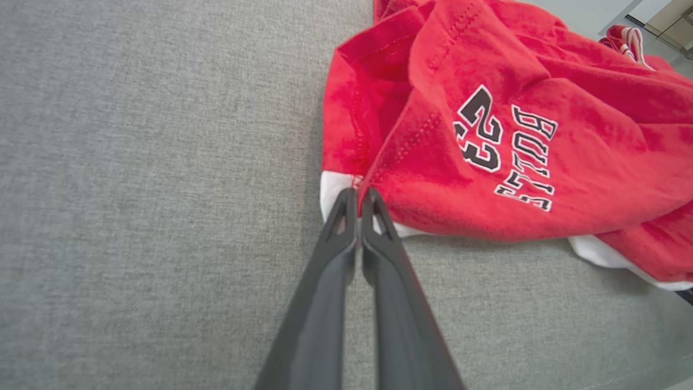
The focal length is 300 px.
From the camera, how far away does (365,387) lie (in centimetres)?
11.4

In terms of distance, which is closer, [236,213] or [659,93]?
[236,213]

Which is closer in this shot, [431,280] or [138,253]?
[138,253]

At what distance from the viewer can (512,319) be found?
0.467 ft

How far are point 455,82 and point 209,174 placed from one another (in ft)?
0.37

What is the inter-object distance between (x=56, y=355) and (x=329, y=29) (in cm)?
17.8

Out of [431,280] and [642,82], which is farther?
[642,82]

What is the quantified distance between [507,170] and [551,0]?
2.583 feet

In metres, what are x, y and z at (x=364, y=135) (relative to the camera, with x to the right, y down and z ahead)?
(0.007, -0.025, 0.121)

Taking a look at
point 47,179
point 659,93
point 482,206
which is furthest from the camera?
point 659,93

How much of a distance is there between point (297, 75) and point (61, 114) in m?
0.09

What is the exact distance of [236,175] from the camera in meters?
0.11

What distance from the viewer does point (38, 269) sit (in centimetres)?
8.7

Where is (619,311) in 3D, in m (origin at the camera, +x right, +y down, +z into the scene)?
(0.165, 0.071, 0.172)

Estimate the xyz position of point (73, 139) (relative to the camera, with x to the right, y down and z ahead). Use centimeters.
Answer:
(-9.6, -1.9, 9.9)

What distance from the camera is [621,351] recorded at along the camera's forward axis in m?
0.17

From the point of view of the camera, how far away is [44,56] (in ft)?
0.34

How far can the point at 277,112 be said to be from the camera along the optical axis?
5.06 inches

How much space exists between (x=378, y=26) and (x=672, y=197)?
0.591 ft

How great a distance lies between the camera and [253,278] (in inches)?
4.21

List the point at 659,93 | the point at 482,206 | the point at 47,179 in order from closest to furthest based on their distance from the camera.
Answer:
the point at 47,179 < the point at 482,206 < the point at 659,93

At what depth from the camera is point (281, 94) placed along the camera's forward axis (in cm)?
13.3

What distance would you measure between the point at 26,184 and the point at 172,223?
4.7cm
